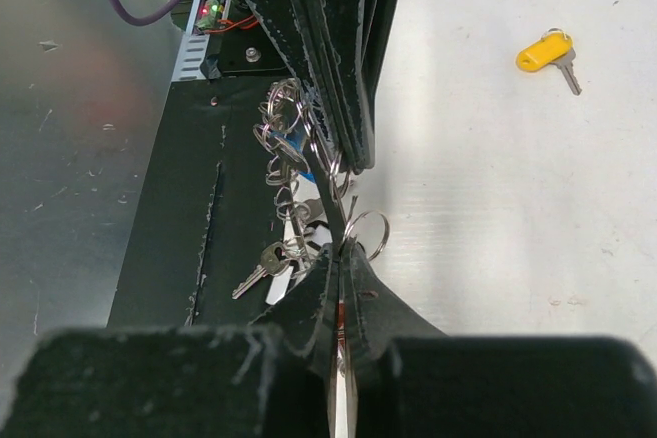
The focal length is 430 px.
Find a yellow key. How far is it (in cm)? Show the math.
Pixel: (552, 47)
Edges: (521, 69), (567, 35)
Span in the image = sqrt((567 - 521)^2 + (69 - 35)^2) = 57 px
Real span: about 4.6 cm
Distance from the camera = focal length * real span / span in the image = 430 * 4.6 / 57 = 34.7 cm
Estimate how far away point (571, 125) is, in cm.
33.3
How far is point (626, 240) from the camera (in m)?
0.29
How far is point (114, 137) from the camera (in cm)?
39.0
